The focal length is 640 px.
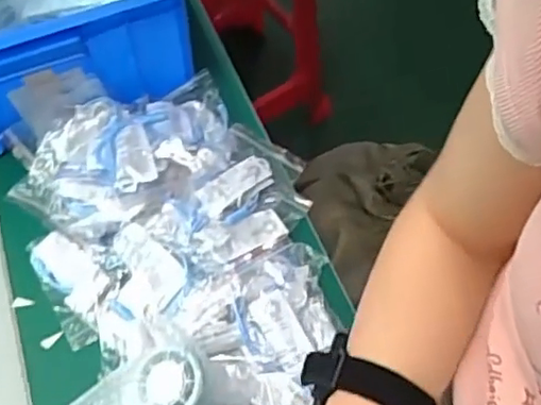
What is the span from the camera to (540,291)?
267 millimetres

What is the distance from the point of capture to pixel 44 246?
24.46 inches

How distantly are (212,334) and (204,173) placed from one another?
0.522 ft

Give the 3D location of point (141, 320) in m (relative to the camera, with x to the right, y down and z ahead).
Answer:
(-0.117, 0.105, 0.582)

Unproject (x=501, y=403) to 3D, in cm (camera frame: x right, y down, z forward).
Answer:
(11.8, 10.2, 35.2)

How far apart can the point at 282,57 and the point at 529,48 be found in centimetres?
163.6

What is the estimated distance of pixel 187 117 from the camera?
0.669 meters

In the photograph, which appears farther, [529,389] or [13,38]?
[13,38]

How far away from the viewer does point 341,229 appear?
1.301m

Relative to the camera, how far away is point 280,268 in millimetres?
600

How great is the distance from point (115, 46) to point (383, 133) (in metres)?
1.716

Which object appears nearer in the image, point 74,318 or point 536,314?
point 536,314

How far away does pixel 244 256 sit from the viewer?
0.593 m

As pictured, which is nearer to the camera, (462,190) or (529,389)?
(529,389)

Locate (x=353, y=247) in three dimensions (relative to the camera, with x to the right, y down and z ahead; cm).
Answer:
(15.3, 8.0, 123.1)

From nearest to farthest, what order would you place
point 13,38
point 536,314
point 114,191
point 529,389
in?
point 536,314, point 529,389, point 13,38, point 114,191

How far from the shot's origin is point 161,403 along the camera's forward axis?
497mm

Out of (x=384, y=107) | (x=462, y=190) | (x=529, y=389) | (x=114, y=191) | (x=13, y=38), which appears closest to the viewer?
(x=529, y=389)

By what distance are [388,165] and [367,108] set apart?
90.4cm

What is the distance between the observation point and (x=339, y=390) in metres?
0.388

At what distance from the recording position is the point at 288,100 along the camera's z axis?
4.868ft

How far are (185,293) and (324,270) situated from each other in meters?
0.130

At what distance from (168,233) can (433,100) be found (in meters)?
1.827
